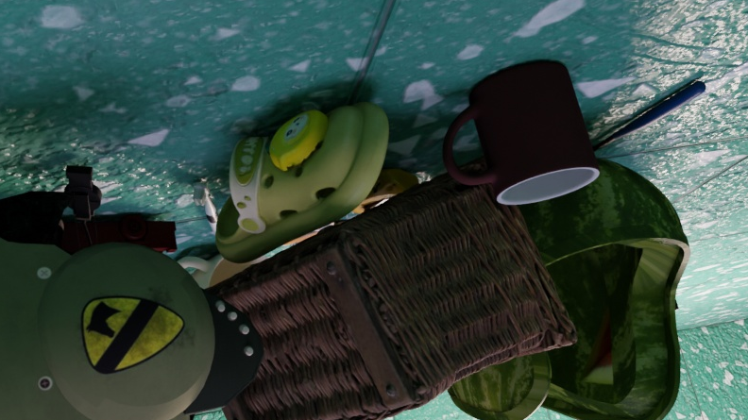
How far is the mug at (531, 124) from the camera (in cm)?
63.1
